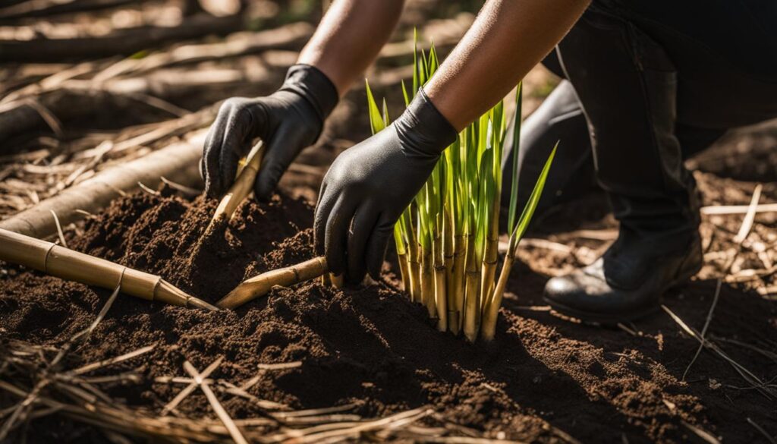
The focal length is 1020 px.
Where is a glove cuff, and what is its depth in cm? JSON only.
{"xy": [424, 128], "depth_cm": 107.7}
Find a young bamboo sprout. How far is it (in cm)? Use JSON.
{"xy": [457, 220], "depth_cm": 112.4}
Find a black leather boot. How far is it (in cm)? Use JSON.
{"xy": [631, 171], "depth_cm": 133.0}
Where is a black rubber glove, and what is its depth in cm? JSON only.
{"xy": [377, 189], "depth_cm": 109.4}
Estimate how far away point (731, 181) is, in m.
1.739
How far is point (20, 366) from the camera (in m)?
1.012
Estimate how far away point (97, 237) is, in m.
1.254
